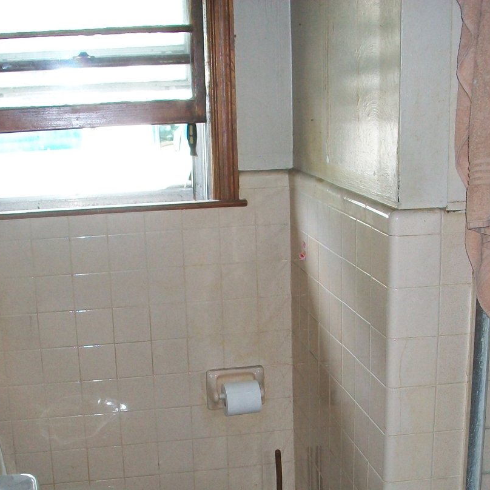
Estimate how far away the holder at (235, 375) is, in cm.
275.5
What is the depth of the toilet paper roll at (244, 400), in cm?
273.3
